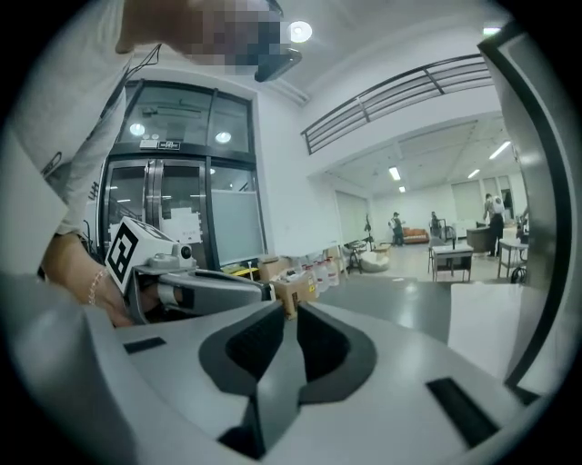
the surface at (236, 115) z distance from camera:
2.43m
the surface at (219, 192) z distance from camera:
2.12m
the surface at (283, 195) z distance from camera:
2.64m
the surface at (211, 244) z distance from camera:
1.94m
